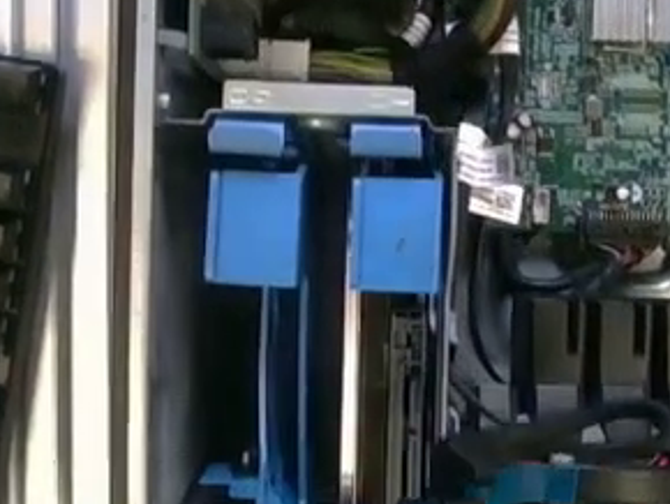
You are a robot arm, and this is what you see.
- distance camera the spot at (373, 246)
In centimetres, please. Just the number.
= 21.3
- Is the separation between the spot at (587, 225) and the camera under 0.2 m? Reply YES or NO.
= NO.
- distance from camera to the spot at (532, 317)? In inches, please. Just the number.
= 10.9
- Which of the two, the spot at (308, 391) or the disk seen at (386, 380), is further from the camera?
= spot at (308, 391)
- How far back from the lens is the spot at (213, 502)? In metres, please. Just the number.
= 0.268
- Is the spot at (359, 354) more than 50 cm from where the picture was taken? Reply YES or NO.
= NO.
